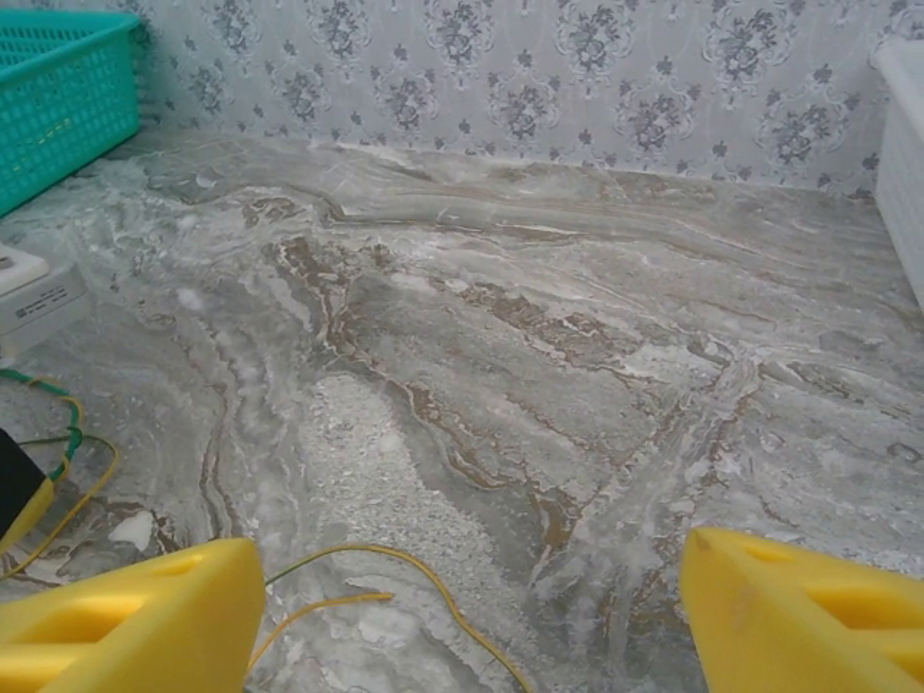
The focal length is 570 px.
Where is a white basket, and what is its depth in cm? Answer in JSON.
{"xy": [900, 186], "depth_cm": 36.4}
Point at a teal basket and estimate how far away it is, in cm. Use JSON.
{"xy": [68, 100], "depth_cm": 50.5}
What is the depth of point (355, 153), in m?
0.544
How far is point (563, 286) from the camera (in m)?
0.383
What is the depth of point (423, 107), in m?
0.541
